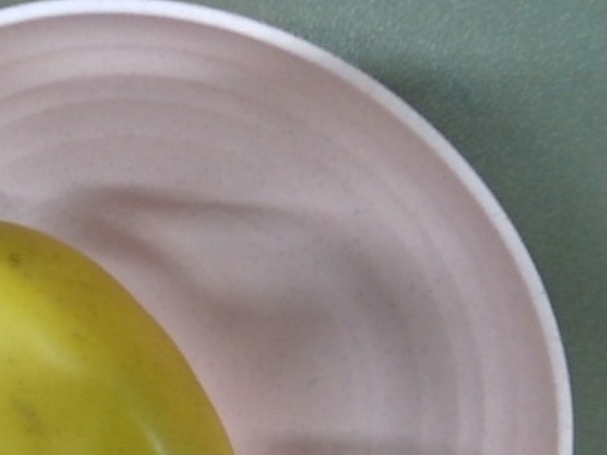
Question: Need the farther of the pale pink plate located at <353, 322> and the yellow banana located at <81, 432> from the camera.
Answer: The pale pink plate.

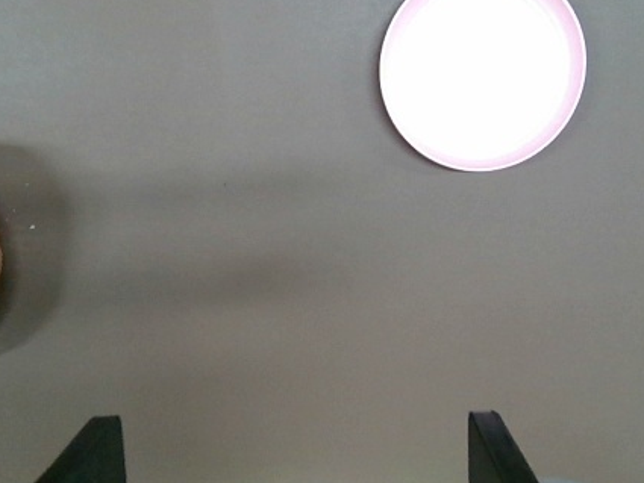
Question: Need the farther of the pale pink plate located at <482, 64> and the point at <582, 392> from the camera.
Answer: The point at <582, 392>.

